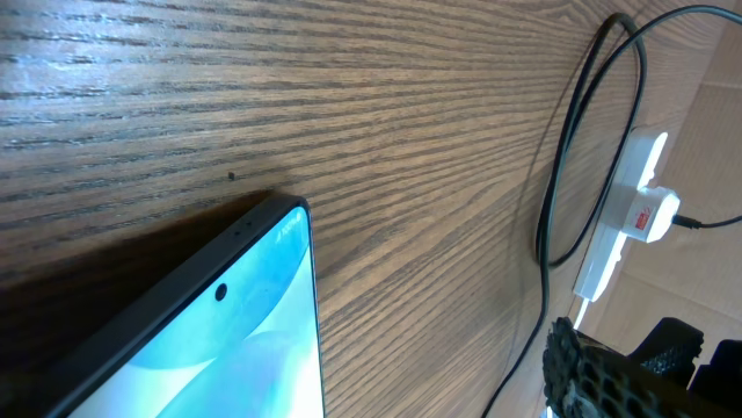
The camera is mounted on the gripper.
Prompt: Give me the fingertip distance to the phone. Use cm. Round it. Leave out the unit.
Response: 4

